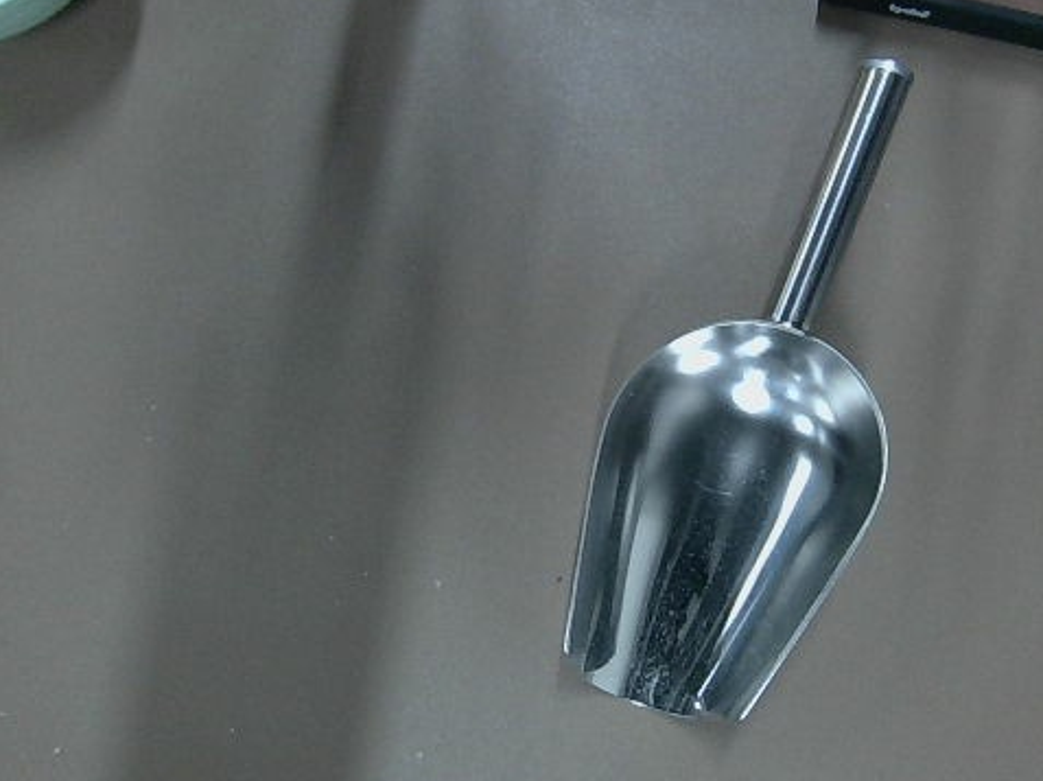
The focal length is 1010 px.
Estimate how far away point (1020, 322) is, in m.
0.388
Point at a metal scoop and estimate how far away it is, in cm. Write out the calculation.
Pixel: (744, 447)
Endpoints: (675, 339), (885, 443)
Size in the image = √((885 - 675)² + (443 - 339)²) = 234 px
Actual size ≈ 7.9 cm
Distance = focal length × actual size / size in the image = 1010 × 7.9 / 234 = 34.1 cm
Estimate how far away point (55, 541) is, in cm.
37.7
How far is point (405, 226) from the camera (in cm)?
38.6
